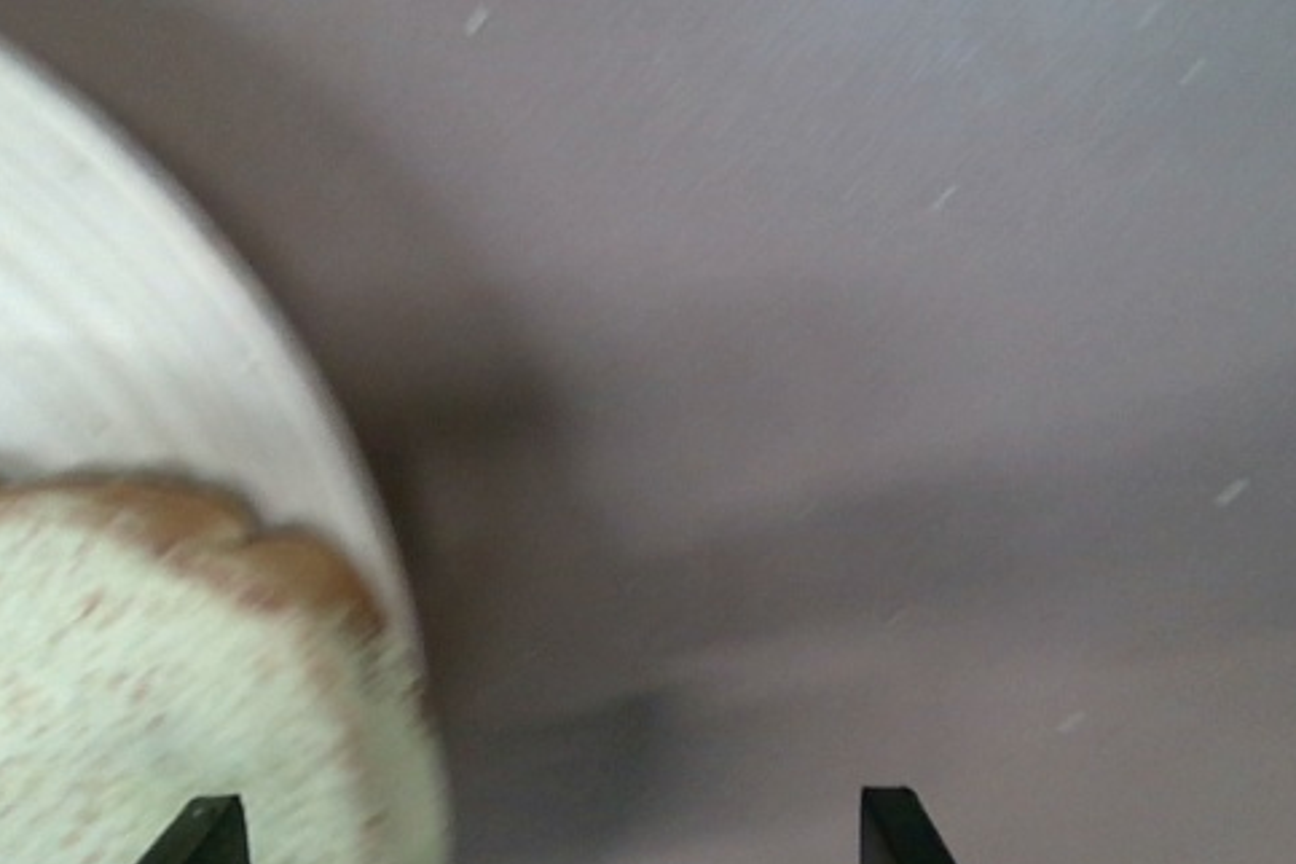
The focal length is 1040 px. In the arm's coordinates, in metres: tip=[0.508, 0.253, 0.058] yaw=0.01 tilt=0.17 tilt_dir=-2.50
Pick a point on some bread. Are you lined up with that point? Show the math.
Bread: pixel (55, 661)
Going straight down, the gripper lands at: (607, 653)
Gap right in the image ~ -0.092 m
Gap up in the image ~ 0.015 m
Image right, in the arm's axes = (cos(yaw), sin(yaw)) = (cos(0.01), sin(0.01)) = (1.000, 0.010)
Image up, in the arm's axes = (-sin(yaw), cos(yaw)) = (-0.010, 1.000)
Move = gap right * image right + gap up * image up = -0.092 * (1.000, 0.010) + 0.015 * (-0.010, 1.000) = (-0.092, 0.014) m
Goal = tip + move = (0.508, 0.253) + (-0.092, 0.014) = (0.416, 0.267) m
Length of the move = sqrt((-0.092)**2 + 0.014**2) = 0.093 m
Lined up (within 0.02 m)? 0.093 >= 0.02, so no
